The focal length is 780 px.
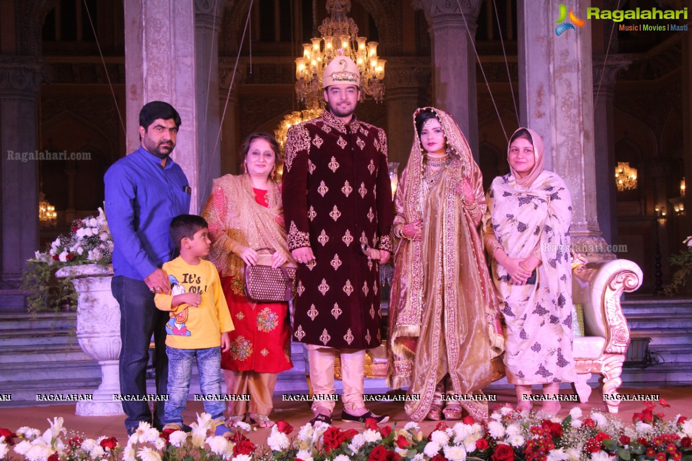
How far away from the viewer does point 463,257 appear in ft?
14.3

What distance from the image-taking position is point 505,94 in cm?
1694

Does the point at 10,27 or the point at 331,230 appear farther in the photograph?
the point at 10,27

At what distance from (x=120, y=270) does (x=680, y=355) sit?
196 inches

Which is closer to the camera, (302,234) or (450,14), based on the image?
(302,234)

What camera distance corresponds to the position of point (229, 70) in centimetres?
1317

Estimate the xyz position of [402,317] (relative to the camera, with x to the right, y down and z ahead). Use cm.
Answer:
(31, 48, 431)

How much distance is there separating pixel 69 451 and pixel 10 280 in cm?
987

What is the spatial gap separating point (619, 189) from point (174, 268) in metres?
15.7

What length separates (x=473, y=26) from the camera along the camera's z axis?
969 centimetres

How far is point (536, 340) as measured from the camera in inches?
171

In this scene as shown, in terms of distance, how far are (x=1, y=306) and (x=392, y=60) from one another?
7504mm

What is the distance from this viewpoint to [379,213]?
4.34 meters

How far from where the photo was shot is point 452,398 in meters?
4.26

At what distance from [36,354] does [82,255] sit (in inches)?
82.3

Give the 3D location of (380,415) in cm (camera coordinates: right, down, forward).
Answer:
(20, 106, 447)

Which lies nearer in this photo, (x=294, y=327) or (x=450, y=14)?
(x=294, y=327)

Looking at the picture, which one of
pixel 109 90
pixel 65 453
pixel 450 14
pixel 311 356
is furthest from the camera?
pixel 109 90

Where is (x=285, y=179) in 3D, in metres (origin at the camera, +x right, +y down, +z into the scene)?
(-0.33, -0.28, 4.21)

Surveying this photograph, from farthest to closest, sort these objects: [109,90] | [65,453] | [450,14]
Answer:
[109,90], [450,14], [65,453]

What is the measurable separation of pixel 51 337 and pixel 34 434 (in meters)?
5.02

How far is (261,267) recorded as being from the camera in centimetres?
418

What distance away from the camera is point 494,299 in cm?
436
